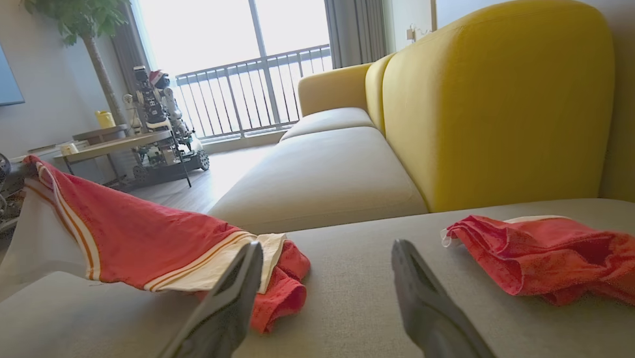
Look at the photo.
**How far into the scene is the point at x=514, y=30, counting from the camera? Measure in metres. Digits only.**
0.541

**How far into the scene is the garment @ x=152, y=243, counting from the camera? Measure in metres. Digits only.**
0.399

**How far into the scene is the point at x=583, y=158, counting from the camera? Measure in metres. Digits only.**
0.564

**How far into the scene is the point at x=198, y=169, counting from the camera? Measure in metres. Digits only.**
3.186

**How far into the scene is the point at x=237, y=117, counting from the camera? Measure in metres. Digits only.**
4.168

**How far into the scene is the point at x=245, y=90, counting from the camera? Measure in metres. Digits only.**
4.064

